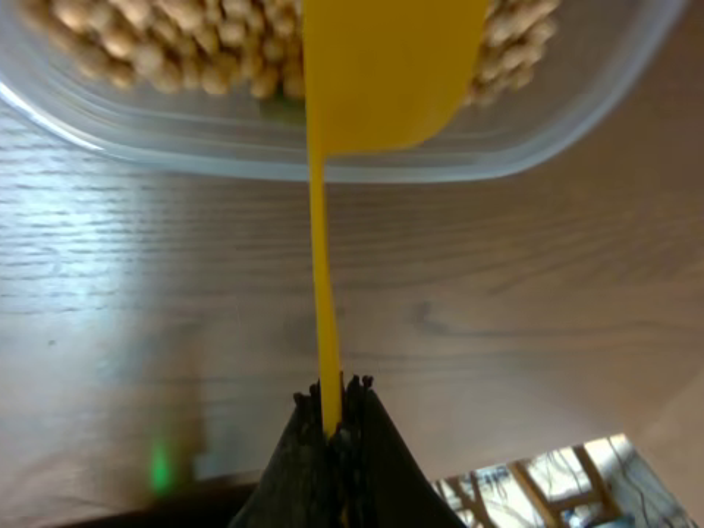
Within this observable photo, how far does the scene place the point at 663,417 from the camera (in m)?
0.582

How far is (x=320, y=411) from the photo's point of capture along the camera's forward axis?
0.083 meters

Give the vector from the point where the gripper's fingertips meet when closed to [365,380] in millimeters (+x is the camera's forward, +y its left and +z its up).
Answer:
(223, -14, -43)

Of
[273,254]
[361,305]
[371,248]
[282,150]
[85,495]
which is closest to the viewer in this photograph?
[282,150]

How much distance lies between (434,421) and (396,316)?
156mm

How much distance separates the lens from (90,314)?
0.685ft

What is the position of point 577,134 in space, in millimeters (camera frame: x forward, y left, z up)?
(135, -62, 36)

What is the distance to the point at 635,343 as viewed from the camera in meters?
0.431

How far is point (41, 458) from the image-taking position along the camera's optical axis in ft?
0.854

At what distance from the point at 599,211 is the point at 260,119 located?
24.3 cm

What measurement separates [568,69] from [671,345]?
0.424 metres

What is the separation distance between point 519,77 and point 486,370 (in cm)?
27.2

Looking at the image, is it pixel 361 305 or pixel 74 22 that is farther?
pixel 361 305

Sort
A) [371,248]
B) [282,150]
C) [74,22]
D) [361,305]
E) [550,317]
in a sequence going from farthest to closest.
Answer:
[550,317], [361,305], [371,248], [282,150], [74,22]

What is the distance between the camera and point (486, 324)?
328 millimetres

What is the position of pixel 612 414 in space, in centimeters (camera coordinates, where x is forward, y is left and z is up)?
(53.4, -28.4, -16.5)

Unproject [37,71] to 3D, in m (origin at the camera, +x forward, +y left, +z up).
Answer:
(0.086, 0.059, 0.036)

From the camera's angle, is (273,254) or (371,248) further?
(371,248)

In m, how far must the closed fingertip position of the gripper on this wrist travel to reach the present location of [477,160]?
0.084

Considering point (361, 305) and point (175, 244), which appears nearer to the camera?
point (175, 244)

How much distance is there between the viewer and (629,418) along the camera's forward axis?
564 mm

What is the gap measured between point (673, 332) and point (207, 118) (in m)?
0.475

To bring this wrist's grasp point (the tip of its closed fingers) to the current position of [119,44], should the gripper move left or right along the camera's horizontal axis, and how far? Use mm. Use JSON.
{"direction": "left", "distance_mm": 42}

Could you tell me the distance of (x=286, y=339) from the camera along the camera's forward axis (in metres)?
0.267

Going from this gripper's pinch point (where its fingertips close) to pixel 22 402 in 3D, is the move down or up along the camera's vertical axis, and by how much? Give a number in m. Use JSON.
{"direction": "down", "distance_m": 0.035}

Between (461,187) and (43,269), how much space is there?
191 mm

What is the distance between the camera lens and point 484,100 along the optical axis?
0.144m
